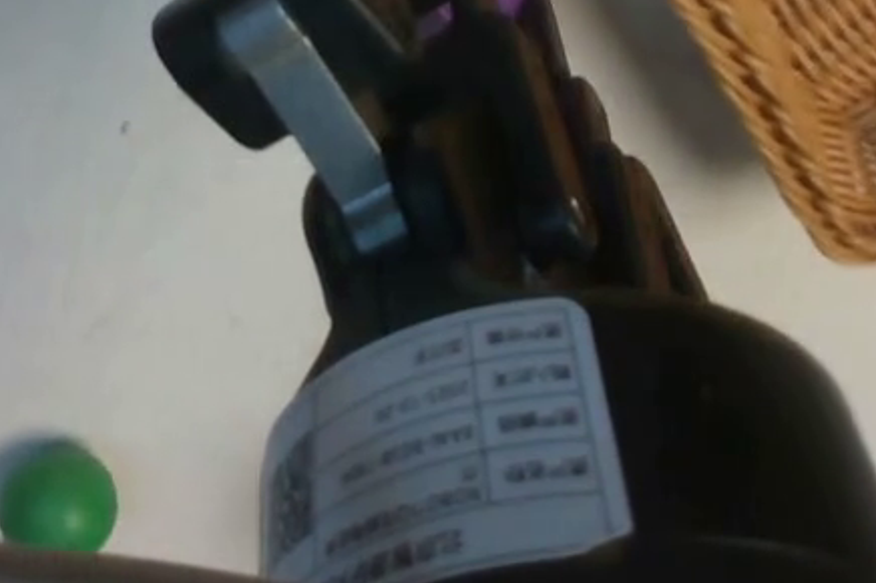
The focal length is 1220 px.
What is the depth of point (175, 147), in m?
0.407
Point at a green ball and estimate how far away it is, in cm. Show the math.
Pixel: (57, 503)
Opposite edges: (2, 488), (117, 504)
Size in pixels = sqrt((117 - 2)**2 + (504 - 488)**2) = 116 px
Physical size ~ 4.3 cm
Depth = focal length * physical size / size in pixels = 1220 * 4.3 / 116 = 45.2 cm
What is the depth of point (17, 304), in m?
0.426
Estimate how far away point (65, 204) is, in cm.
40.9
